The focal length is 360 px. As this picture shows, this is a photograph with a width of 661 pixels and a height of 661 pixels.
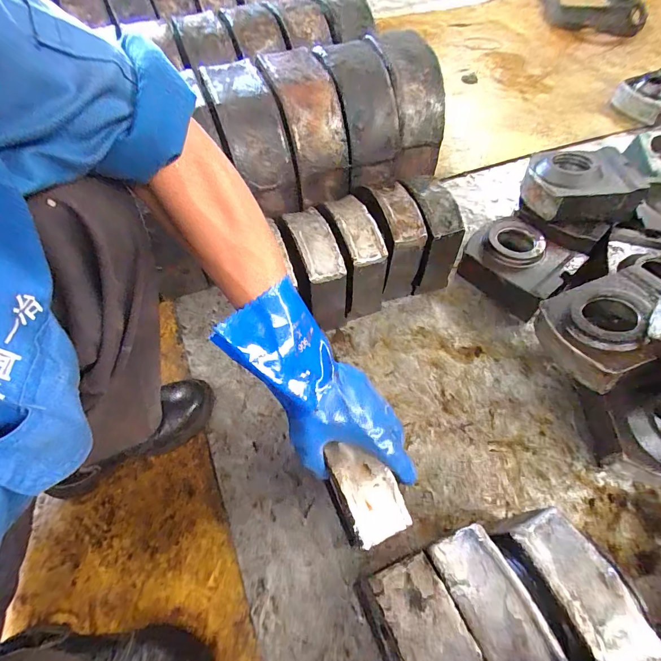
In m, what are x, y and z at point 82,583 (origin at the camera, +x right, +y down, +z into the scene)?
(-0.339, 0.345, 0.484)

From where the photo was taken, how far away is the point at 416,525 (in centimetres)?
50.8

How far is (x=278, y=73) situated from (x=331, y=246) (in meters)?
0.301

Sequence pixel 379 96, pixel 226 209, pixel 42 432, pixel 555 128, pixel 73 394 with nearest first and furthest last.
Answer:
pixel 42 432, pixel 73 394, pixel 226 209, pixel 379 96, pixel 555 128

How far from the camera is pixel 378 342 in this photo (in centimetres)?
65.9

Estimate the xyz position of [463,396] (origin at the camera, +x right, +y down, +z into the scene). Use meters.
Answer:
(0.224, 0.111, 0.598)

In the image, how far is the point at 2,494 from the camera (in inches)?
7.70

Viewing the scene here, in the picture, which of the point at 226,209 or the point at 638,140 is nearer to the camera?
the point at 226,209

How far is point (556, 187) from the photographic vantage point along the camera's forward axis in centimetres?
69.4

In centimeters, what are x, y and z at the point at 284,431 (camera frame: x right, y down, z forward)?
(-7.5, 16.3, 57.6)

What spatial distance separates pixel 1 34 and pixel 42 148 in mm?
54

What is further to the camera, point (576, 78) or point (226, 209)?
point (576, 78)

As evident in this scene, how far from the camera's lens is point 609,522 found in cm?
50.5

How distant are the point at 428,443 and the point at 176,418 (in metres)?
0.394

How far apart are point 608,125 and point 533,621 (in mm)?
1319

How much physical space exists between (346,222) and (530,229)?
390 mm

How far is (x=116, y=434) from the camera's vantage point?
0.468 metres

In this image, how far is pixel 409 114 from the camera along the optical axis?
624mm

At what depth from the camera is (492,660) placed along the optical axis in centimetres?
29.1

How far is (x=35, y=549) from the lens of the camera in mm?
508

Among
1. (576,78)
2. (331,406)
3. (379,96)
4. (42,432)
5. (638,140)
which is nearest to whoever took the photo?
(42,432)

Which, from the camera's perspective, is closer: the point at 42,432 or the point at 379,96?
the point at 42,432

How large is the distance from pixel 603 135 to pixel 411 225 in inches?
35.63
